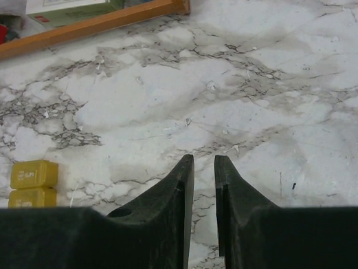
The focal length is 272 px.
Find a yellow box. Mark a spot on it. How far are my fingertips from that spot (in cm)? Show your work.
Where the fingertips would meet: at (204, 159), depth ≈ 14.9 cm
Yellow box: at (34, 174), depth ≈ 28.2 cm
Forward = object depth - fingertip depth = 28.2 - 14.9 = 13.3 cm
Right of the fingertips ≈ -18.6 cm
Down from the fingertips ≈ 3.2 cm
Total distance = √(forward² + right² + down²) = √(13.3² + (-18.6)² + 3.2²) = 23.1 cm
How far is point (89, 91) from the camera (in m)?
0.320
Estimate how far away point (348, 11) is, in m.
0.269
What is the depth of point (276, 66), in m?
0.274
